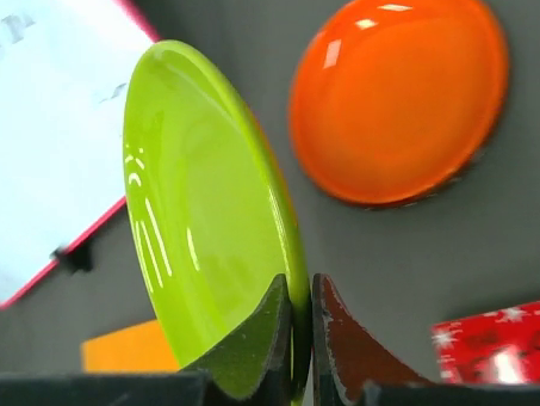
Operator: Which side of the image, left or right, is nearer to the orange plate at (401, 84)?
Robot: Right
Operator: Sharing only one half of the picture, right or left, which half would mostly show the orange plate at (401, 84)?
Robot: Right
